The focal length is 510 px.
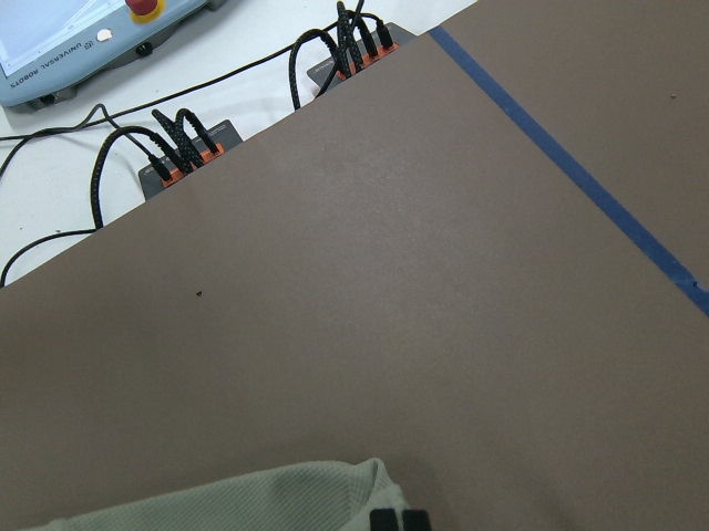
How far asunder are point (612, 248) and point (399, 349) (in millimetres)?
123

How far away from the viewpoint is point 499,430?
24.0cm

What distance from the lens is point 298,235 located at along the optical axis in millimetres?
301

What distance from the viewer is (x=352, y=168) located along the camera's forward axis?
0.313 metres

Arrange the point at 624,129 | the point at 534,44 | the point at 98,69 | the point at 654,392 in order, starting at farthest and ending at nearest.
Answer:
the point at 98,69 > the point at 534,44 > the point at 624,129 > the point at 654,392

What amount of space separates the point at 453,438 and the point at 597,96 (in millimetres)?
216

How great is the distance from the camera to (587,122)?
0.981 feet

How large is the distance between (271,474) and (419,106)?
22.9 centimetres

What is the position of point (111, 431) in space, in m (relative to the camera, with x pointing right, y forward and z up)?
(-0.129, 0.271, -0.089)

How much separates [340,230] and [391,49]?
0.219m

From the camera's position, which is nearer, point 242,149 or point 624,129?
point 624,129

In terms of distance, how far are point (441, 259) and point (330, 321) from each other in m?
0.069

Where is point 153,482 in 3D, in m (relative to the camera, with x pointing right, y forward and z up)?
(-0.102, 0.257, -0.110)

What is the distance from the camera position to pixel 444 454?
24.0cm

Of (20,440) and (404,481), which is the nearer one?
(404,481)

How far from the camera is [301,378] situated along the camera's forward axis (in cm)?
26.5

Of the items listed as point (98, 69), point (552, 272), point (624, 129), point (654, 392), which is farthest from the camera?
point (98, 69)

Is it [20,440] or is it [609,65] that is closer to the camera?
[20,440]

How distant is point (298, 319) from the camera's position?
0.916 feet

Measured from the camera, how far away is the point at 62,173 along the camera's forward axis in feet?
1.608

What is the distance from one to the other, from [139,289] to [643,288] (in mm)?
276

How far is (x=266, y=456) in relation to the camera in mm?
252

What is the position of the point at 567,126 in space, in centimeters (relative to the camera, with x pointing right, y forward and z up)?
(12.4, 30.0, 8.0)
